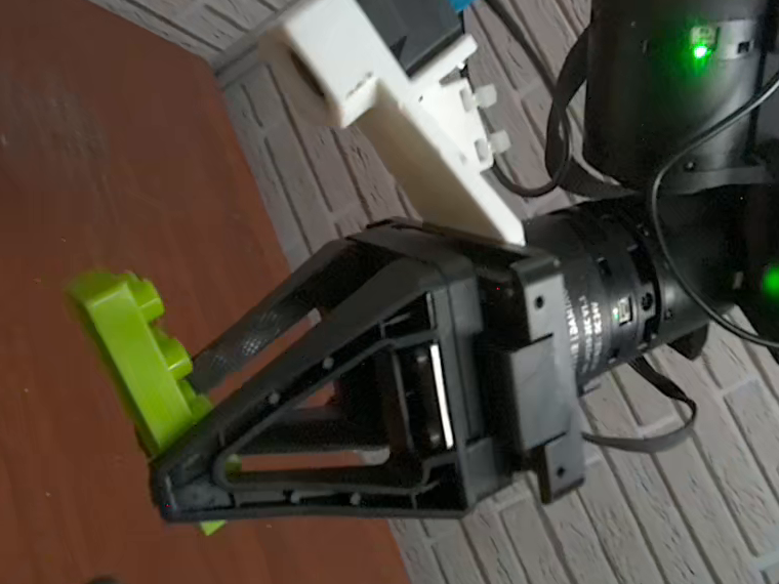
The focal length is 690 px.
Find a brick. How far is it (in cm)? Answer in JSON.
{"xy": [132, 356], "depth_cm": 16.7}
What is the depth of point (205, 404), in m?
0.18
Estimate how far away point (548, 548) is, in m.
0.75
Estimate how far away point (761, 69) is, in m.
0.24
